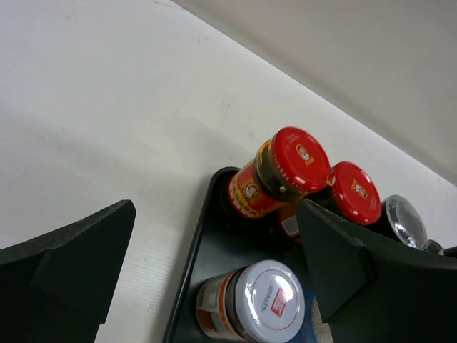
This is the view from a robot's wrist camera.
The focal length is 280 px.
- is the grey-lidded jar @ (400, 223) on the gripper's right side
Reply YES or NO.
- YES
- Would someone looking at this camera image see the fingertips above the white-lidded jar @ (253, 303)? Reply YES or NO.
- YES.
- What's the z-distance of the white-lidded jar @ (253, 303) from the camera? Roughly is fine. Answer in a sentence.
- It's about 21 cm away.
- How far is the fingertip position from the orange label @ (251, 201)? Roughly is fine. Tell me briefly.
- roughly 14 cm
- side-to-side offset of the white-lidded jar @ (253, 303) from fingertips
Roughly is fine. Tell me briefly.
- Approximately 3 cm to the right.
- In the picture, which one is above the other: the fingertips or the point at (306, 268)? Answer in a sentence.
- The fingertips appear above the point at (306, 268) in the picture.
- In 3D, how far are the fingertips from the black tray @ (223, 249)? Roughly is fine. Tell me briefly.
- Around 19 cm, I'd say.
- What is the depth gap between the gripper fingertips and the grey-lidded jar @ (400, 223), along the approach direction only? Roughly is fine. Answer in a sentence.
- It's 6 cm.
